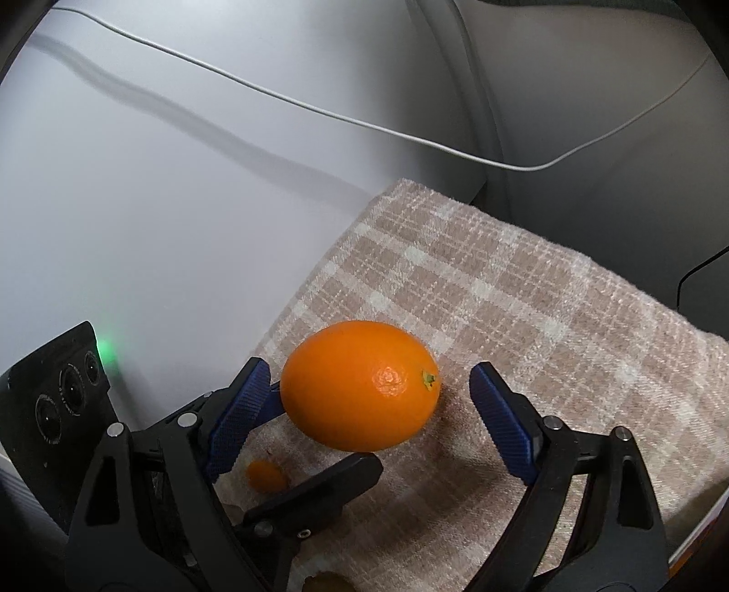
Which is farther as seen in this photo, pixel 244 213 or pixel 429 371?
pixel 244 213

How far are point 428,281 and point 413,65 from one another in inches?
7.97

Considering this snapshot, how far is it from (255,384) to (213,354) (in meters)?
0.144

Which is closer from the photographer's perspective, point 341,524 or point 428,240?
point 341,524

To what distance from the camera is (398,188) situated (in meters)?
0.215

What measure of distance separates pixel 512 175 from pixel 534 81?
140mm

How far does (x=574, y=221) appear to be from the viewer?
26.4 centimetres

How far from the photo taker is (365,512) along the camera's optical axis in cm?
11.8

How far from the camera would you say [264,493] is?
0.146 metres

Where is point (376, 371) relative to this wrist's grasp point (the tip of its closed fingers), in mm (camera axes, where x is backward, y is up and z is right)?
(28, 5, 2)

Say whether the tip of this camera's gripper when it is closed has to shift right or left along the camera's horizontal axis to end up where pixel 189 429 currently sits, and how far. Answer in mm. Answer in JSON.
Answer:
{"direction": "left", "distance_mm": 52}

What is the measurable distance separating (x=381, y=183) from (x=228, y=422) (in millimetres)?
226

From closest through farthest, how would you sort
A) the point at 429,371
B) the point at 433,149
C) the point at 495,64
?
the point at 429,371, the point at 495,64, the point at 433,149

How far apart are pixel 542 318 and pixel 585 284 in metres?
0.033

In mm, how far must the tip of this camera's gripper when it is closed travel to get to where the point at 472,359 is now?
53

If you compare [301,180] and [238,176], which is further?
[301,180]

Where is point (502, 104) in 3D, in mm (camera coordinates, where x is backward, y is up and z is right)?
(-213, 185, 135)

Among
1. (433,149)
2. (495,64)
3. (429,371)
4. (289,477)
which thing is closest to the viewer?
(429,371)

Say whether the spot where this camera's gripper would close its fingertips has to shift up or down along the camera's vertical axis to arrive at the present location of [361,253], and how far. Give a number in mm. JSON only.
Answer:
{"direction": "up", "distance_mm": 61}

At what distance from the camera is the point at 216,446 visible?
60 millimetres

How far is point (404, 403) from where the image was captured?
0.328 feet

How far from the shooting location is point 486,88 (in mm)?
209

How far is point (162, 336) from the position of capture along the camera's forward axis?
0.554 feet

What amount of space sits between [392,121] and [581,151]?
185 mm

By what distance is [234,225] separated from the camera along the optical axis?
0.177 meters

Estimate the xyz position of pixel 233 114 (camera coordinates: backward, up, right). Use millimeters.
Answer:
(-138, 111, -85)

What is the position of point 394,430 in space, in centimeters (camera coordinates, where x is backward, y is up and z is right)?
(-10.0, -5.6, 1.1)
